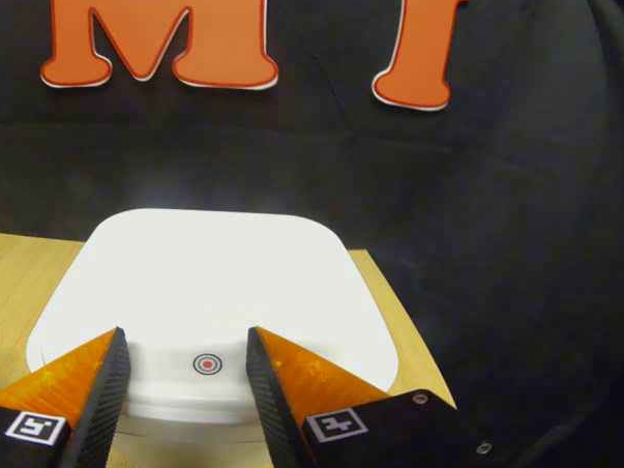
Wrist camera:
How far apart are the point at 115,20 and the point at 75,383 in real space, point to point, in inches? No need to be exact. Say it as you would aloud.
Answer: eighteen inches
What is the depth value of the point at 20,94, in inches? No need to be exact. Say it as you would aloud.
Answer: twelve inches
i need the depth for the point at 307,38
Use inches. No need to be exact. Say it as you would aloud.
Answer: fifteen inches
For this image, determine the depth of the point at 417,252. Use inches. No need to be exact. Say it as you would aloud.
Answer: thirty inches
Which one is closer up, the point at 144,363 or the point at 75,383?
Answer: the point at 75,383
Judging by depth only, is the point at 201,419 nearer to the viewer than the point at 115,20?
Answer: yes
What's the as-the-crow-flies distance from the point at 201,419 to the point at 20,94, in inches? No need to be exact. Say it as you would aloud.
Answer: twenty-one inches
